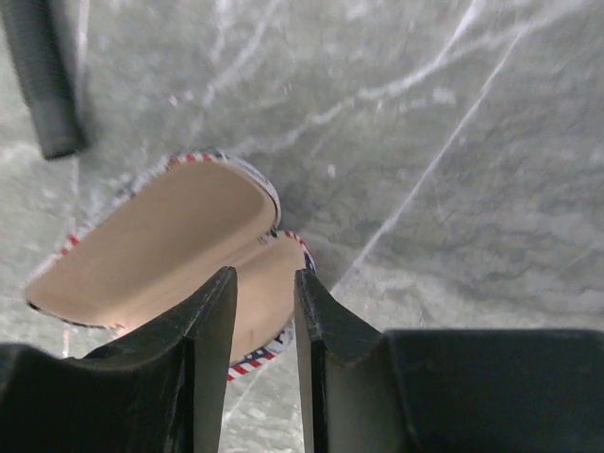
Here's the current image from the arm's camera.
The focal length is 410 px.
Pick the farther one: the spot at pixel <102, 259> or the spot at pixel <594, 284>.
Answer: The spot at pixel <102, 259>
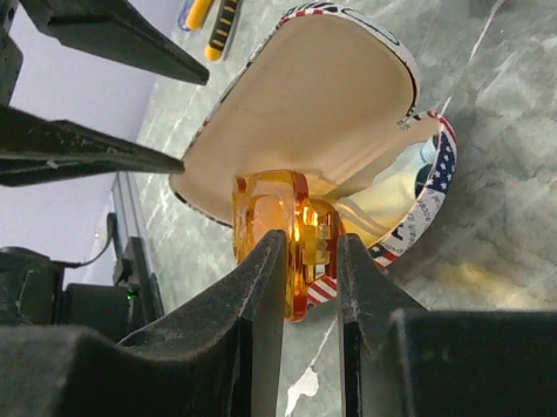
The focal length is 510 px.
Pick the farther one: the spot at pixel <215, 289> or the spot at pixel <508, 305>.
Answer: The spot at pixel <508, 305>
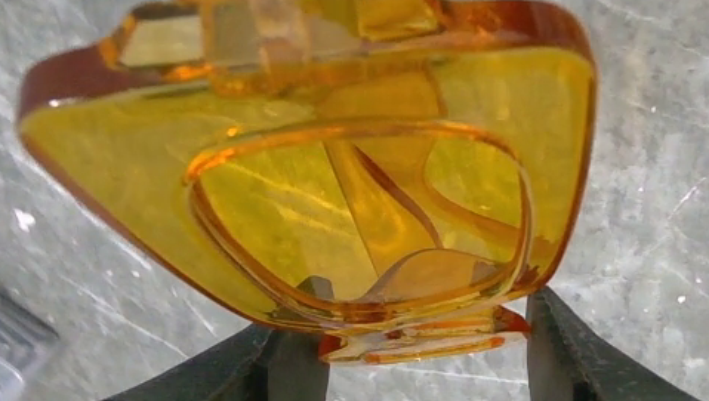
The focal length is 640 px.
Pick the farther one: the spot at pixel <111, 116> or the spot at pixel <126, 338>.
Answer: The spot at pixel <126, 338>
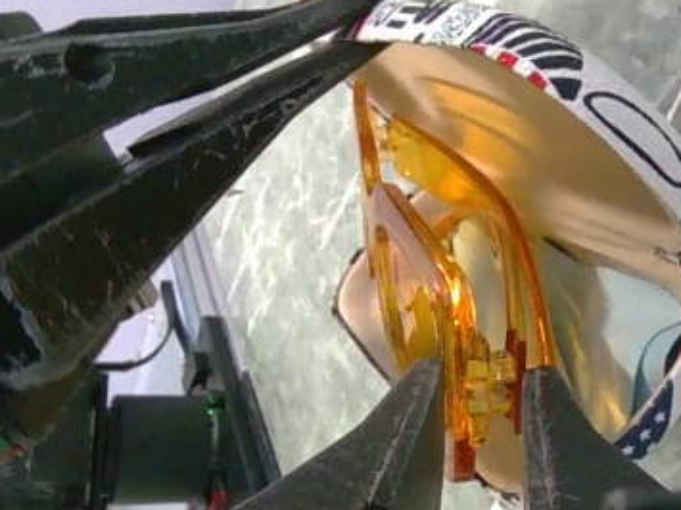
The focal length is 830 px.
Pick the farther one: the spot at pixel <555, 177> or the spot at pixel <256, 292>.
Answer: The spot at pixel <256, 292>
